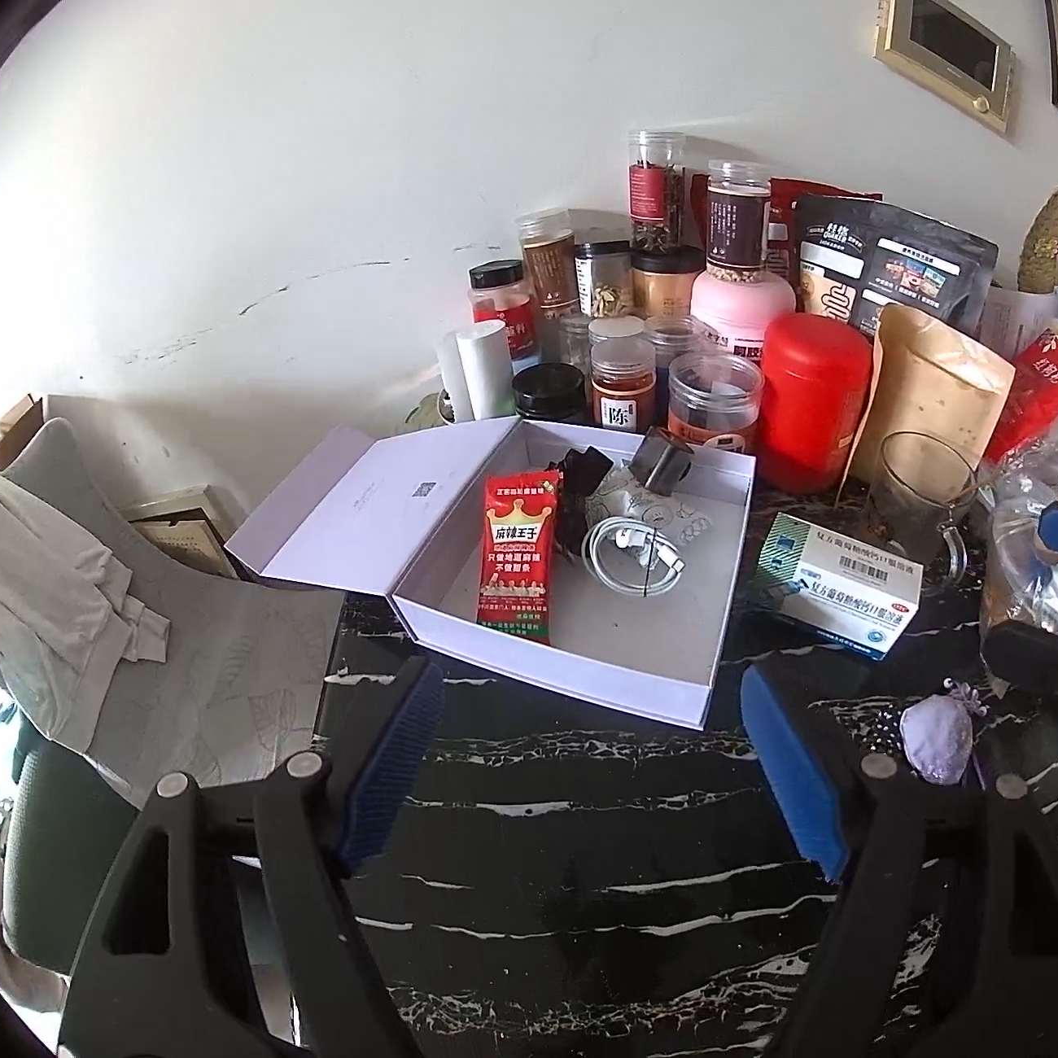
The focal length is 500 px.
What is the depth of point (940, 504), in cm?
32.7
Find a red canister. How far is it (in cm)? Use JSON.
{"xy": [816, 400], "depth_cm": 43.0}
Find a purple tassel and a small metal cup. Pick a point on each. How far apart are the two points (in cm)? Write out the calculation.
Purple tassel: pixel (935, 741), depth ≈ 27.7 cm
Small metal cup: pixel (660, 465), depth ≈ 45.1 cm
Difference in the image plane ≈ 28.3 cm
Depth difference = 45.1 − 27.7 = 17.4 cm
Straight-line distance = √(difference in the image plane² + depth difference²) = √(28.3² + 17.4²) = 33.2 cm
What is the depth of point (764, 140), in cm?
45.8
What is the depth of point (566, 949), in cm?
23.8
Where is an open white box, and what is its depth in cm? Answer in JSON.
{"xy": [666, 699], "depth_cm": 33.0}
